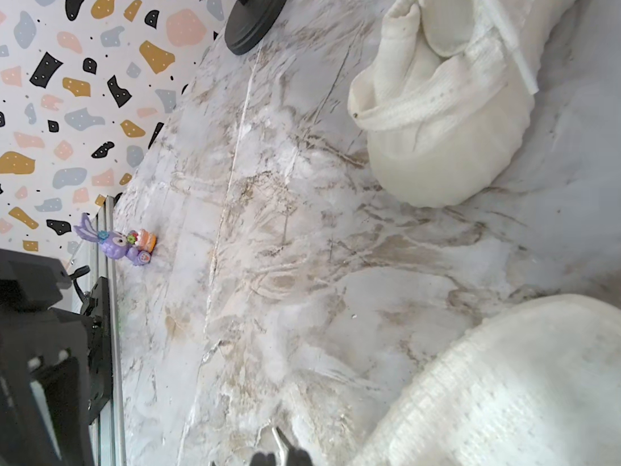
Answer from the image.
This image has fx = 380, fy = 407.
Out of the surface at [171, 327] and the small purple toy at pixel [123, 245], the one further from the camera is the small purple toy at pixel [123, 245].
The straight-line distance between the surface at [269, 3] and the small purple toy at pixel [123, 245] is 31.8 centimeters.
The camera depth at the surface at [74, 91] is 60.1 centimeters.
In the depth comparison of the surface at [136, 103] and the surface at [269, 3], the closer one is the surface at [269, 3].
